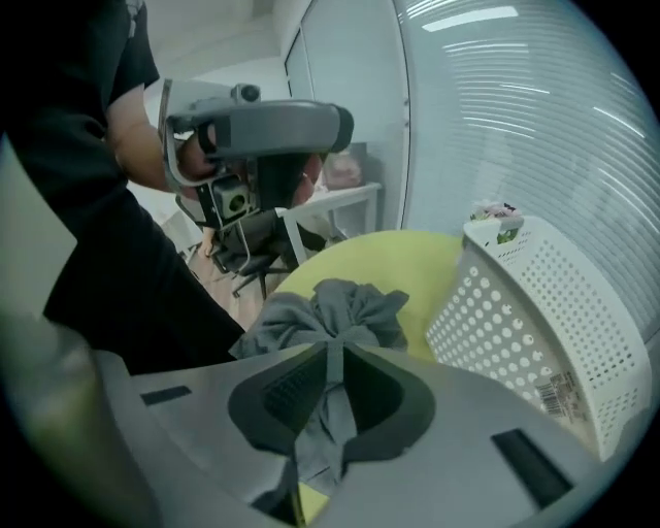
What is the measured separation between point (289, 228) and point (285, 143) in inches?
29.75

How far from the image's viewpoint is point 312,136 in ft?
0.204

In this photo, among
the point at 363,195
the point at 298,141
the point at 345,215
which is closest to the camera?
the point at 298,141

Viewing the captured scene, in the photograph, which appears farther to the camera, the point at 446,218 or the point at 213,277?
the point at 213,277

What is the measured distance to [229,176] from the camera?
0.114 metres

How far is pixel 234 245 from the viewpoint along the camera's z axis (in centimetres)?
94.8

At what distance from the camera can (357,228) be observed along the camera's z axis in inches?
51.98

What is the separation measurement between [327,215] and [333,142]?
69.39 inches

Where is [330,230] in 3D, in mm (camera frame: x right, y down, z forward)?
(-20, -428, 1859)

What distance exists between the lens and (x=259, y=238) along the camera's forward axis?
2.962 feet

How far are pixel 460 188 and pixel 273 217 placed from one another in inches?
35.89

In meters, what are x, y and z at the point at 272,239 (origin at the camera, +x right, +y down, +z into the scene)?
(-0.378, -0.166, 0.948)

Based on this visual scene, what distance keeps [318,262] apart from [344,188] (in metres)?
0.583

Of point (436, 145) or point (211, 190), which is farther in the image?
point (436, 145)

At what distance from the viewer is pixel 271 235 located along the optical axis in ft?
3.009

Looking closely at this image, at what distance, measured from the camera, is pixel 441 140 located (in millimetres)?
423

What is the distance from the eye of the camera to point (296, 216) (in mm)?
749
